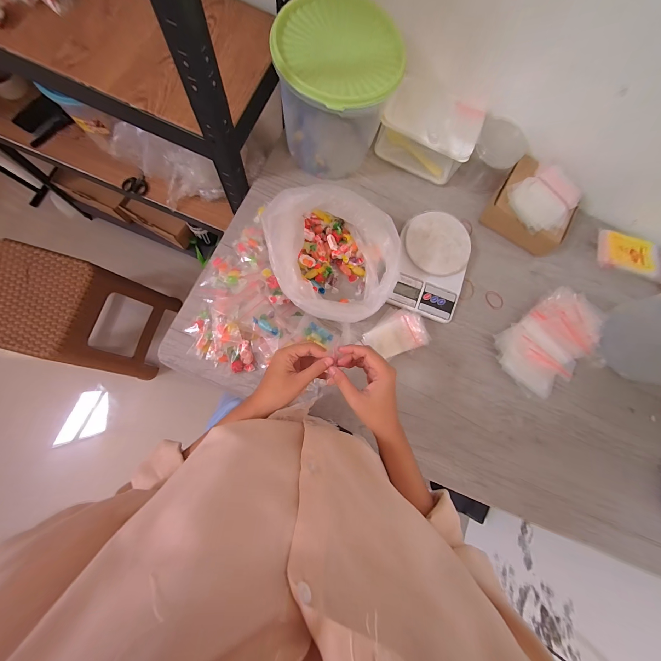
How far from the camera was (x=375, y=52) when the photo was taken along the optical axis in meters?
0.431

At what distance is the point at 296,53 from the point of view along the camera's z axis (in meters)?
0.416

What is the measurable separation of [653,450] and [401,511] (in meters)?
0.656

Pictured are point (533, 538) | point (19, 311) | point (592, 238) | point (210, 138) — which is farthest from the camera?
point (533, 538)

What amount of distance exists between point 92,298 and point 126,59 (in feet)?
1.921

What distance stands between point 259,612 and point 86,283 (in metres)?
0.940

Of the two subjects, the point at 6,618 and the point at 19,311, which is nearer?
the point at 6,618

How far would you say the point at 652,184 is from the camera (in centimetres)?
63.1

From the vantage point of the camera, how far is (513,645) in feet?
0.593

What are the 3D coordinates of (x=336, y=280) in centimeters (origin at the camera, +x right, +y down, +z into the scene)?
(1.1, -9.9, 54.3)

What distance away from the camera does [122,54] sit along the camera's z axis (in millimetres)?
496

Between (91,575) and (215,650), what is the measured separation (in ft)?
0.314

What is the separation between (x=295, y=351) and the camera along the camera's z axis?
0.353 m

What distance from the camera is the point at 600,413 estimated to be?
570 millimetres

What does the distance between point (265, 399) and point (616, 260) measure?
2.688ft

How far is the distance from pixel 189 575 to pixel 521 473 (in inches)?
23.25

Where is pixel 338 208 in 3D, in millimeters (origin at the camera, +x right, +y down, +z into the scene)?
(12, -183, 418)

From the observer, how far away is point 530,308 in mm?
581

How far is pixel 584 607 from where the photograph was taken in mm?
687

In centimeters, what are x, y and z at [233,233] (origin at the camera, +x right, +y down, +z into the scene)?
(-18.9, -18.9, 54.0)

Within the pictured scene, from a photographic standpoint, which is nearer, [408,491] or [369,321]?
[408,491]

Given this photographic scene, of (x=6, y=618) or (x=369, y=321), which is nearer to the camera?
(x=6, y=618)

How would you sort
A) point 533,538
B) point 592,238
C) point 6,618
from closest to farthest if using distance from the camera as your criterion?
1. point 6,618
2. point 592,238
3. point 533,538
